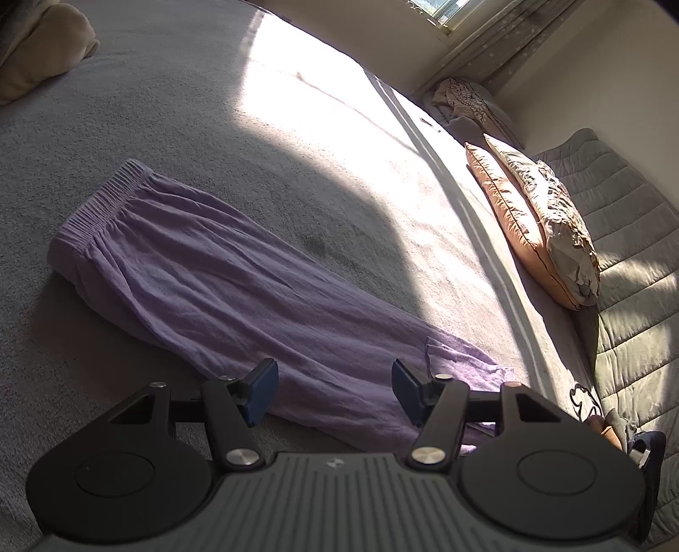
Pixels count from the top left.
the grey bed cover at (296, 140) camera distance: 41 cm
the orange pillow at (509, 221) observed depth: 81 cm
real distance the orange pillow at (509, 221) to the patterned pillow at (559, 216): 16 cm
